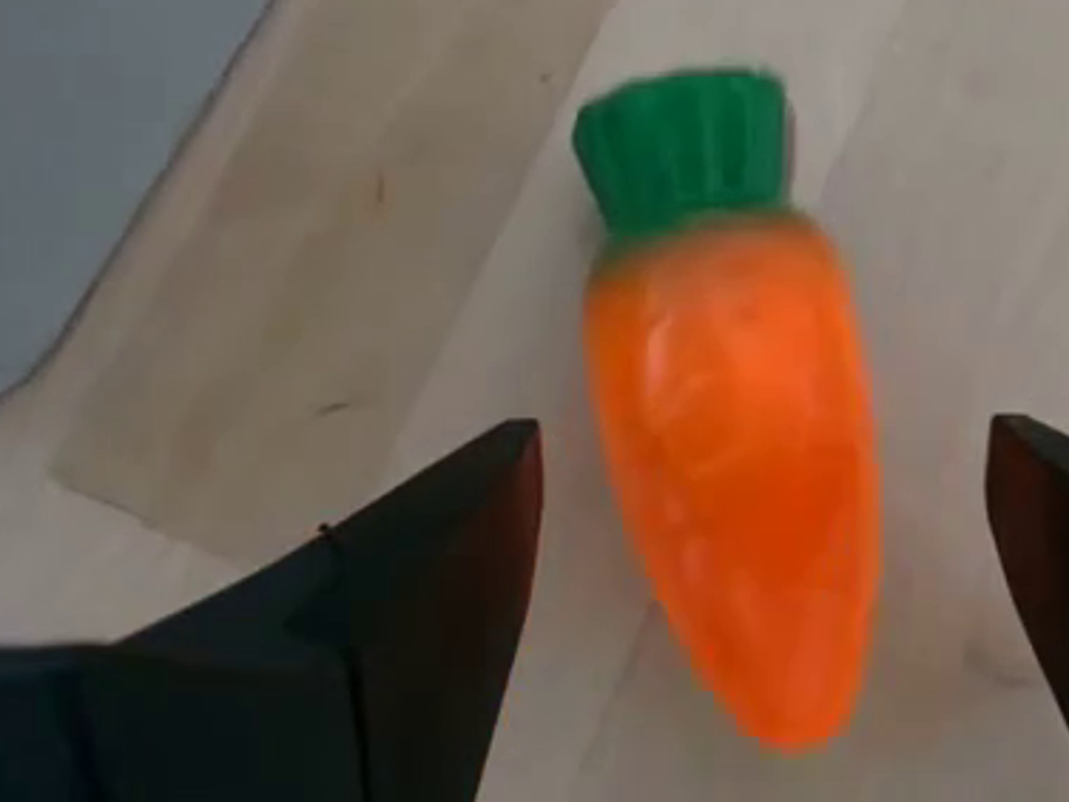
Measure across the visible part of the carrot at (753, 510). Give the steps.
Physical size ~ 8.4 cm
Edge pixels: (667, 78), (801, 747)
Size in the image = sqrt((801 - 667)**2 + (747 - 78)**2) = 682 px
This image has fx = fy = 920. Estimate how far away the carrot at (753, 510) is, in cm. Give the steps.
Distance = focal length * physical size / size in the image = 920 * 8.4 / 682 = 11.3 cm
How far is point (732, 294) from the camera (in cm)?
11.0
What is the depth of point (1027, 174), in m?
0.152
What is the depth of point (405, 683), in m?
0.065
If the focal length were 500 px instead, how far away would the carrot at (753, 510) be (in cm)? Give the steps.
Distance = focal length * physical size / size in the image = 500 * 8.4 / 682 = 6.2 cm
